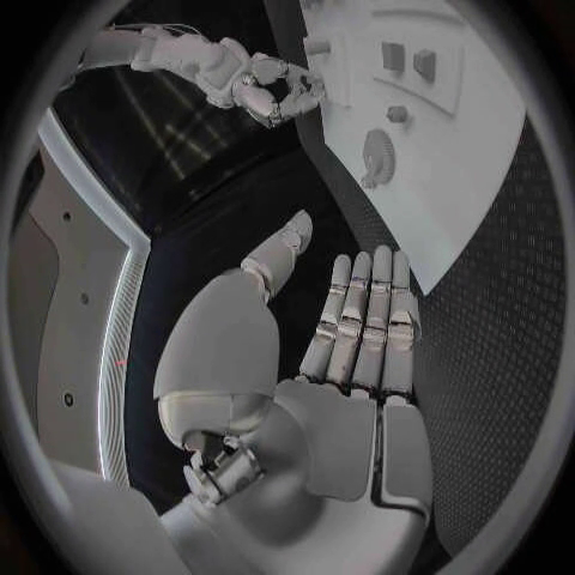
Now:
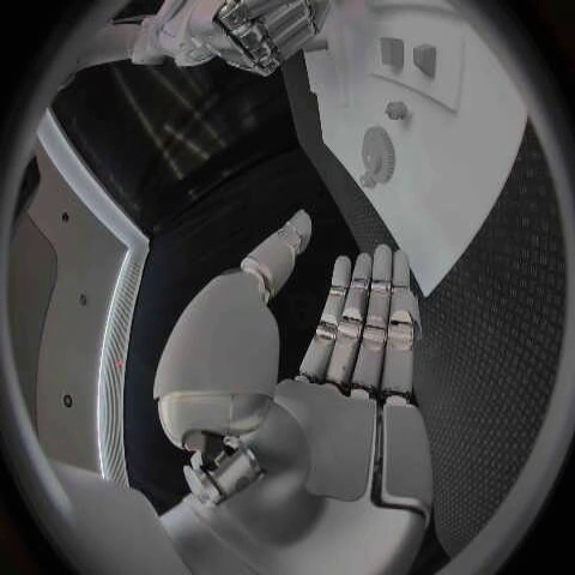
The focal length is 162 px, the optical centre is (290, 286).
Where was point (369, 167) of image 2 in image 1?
[370, 168]
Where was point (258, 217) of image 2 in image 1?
[259, 217]
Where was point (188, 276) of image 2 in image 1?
[189, 275]
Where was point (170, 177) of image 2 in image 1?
[172, 178]
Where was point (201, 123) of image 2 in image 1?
[203, 124]
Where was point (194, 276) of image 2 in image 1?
[195, 275]
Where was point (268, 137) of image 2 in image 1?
[270, 137]
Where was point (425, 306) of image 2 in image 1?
[425, 305]
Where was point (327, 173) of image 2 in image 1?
[328, 174]
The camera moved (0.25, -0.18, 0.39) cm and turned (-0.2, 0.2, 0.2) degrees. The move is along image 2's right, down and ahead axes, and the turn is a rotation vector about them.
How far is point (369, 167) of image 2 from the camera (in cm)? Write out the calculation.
Match in image 1: (370, 168)
Lens distortion: too large to triangulate
Estimated depth ≈ 18.6 cm
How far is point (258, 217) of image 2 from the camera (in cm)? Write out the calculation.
Match in image 1: (259, 217)
Lens distortion: too large to triangulate
Estimated depth ≈ 115.0 cm
